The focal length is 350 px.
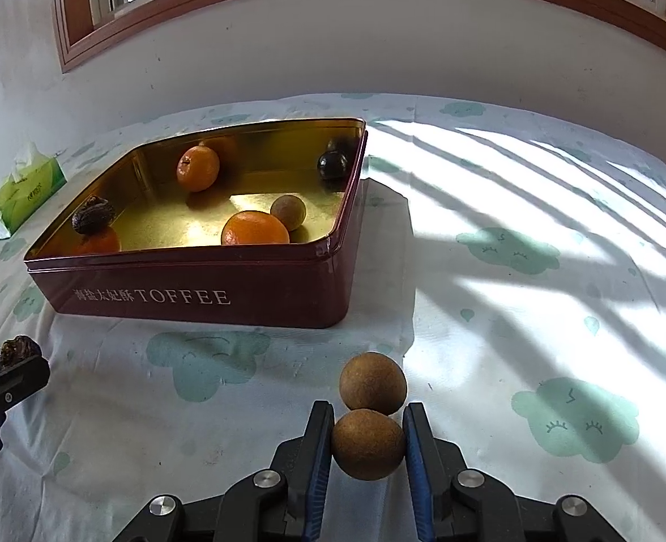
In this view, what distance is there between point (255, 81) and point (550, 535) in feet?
2.548

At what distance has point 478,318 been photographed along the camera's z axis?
16.7 centimetres

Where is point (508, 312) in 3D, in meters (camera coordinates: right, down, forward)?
(0.093, 0.020, 0.168)

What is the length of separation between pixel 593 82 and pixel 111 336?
0.792 meters

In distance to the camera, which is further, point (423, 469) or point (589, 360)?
point (589, 360)

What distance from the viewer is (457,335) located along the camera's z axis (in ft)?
0.526

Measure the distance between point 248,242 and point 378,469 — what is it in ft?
0.446

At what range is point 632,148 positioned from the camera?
0.388m

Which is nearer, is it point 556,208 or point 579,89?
point 556,208

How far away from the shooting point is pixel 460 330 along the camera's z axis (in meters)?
0.163

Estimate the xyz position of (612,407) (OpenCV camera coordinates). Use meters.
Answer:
(0.134, 0.061, 0.118)

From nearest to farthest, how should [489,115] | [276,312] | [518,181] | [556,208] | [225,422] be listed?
[225,422]
[276,312]
[556,208]
[518,181]
[489,115]

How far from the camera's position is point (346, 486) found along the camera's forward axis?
0.112m

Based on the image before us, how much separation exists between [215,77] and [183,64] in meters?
0.096

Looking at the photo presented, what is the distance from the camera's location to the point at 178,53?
0.618m

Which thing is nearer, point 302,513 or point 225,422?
point 302,513

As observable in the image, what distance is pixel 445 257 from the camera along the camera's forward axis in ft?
0.672

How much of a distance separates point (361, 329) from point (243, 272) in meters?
0.063

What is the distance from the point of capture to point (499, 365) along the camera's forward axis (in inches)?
5.72

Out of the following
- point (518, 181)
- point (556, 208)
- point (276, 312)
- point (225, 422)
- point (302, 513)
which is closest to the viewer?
point (302, 513)

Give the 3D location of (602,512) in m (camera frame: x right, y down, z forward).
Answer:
(0.109, 0.094, 0.083)

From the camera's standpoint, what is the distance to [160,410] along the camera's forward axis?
0.143m

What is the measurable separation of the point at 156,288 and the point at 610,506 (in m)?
0.241
